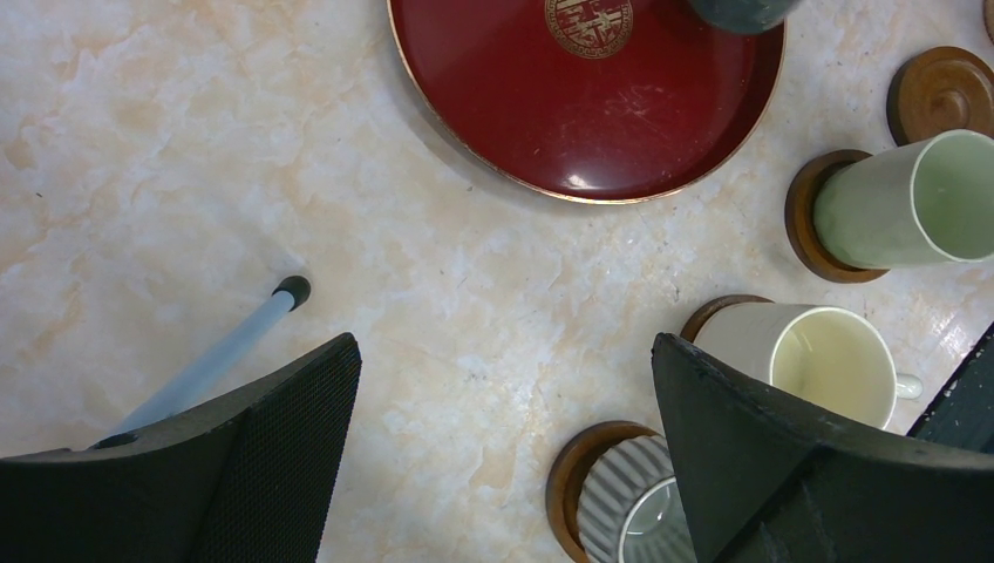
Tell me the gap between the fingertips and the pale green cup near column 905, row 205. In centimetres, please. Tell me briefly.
Roughly 31.4 centimeters.

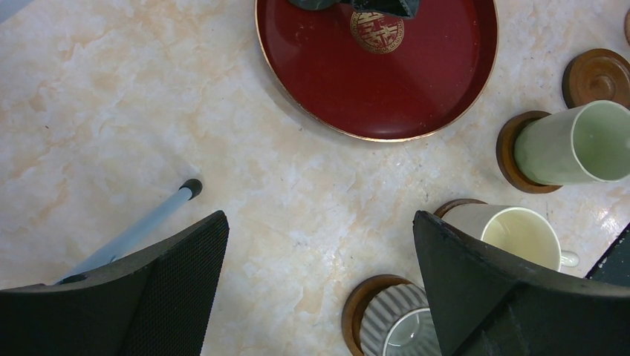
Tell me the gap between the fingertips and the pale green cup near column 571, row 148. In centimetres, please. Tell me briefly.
Roughly 31.4 centimeters.

